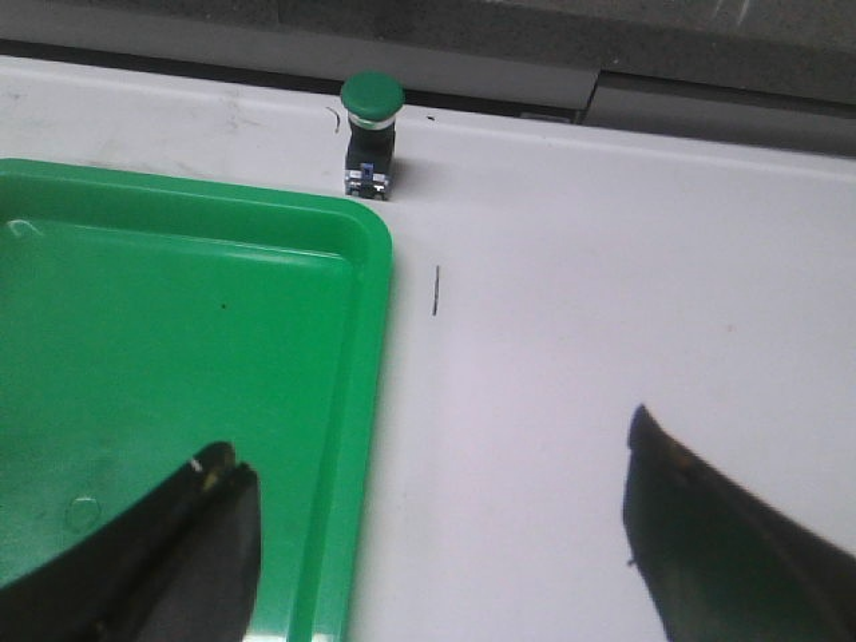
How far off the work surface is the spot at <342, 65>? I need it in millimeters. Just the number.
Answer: 23
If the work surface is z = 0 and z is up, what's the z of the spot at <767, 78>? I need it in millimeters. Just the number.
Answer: 68
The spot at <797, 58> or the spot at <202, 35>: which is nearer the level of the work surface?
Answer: spot at <202, 35>
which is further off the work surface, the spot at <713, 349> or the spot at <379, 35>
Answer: spot at <379, 35>
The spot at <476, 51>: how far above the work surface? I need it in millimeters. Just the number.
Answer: 58
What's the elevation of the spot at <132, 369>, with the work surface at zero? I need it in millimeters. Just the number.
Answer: 0
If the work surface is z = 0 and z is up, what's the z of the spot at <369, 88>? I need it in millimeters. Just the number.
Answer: 74
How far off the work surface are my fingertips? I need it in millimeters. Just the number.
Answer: 219
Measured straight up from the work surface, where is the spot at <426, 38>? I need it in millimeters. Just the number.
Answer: 64
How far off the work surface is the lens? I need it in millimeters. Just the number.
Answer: 333
